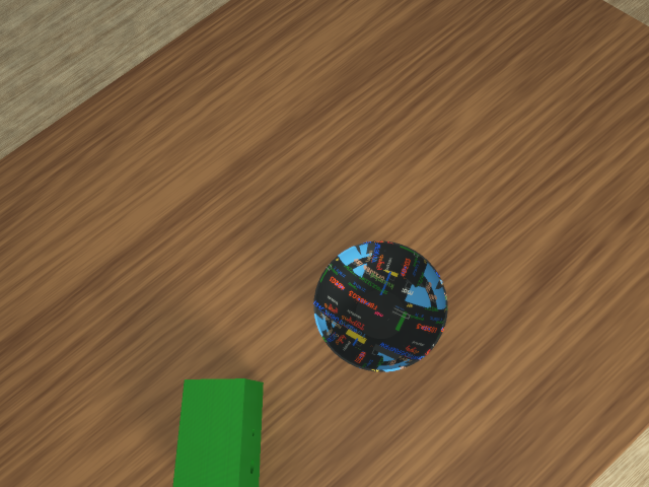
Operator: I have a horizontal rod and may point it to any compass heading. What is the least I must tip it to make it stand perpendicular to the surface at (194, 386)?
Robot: ~90°
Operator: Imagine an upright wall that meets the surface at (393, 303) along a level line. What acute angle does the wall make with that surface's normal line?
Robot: ~0°
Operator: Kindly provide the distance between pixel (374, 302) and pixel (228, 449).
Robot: ~13.4 centimeters
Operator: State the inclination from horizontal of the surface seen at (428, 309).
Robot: ~50°
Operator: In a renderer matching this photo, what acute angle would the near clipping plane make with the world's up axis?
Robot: ~68°
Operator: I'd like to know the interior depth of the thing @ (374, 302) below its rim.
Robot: ~3.5 centimeters
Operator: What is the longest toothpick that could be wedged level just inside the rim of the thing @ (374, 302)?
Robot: ~8.2 centimeters
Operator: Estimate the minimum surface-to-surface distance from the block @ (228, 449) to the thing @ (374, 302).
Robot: ~5.3 centimeters
